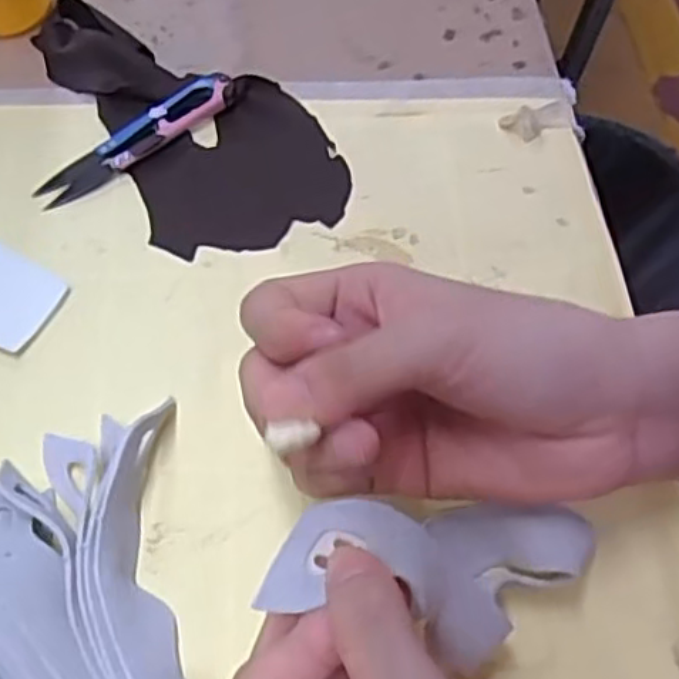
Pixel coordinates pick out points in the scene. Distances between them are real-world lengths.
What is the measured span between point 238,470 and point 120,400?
0.171 feet

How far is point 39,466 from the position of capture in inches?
11.44

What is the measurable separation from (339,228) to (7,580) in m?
0.190

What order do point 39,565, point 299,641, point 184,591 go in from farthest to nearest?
1. point 184,591
2. point 39,565
3. point 299,641

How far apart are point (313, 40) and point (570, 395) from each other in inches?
9.54

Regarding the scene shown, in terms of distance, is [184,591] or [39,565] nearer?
[39,565]

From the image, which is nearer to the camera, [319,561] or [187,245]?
[319,561]

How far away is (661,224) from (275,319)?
74.8cm

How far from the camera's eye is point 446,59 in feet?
1.369

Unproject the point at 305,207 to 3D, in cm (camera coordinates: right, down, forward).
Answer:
(-1.6, -5.6, 36.1)

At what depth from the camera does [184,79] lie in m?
0.383

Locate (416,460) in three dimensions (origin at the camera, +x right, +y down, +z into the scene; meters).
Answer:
(0.022, 0.037, 0.274)

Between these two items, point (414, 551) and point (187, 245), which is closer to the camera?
point (414, 551)

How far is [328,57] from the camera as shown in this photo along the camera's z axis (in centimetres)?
40.8

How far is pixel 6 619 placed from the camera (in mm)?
236

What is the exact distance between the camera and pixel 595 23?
48.49 inches

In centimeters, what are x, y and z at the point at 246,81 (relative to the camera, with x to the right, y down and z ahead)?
(-4.3, -11.6, 38.1)

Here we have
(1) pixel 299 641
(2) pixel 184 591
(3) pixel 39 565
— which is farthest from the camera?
(2) pixel 184 591

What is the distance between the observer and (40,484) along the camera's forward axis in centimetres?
28.7

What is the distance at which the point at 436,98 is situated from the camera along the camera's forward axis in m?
0.401

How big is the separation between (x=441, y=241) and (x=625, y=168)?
0.657 metres

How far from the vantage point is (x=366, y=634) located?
0.646 feet

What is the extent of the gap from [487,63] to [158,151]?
0.541 ft
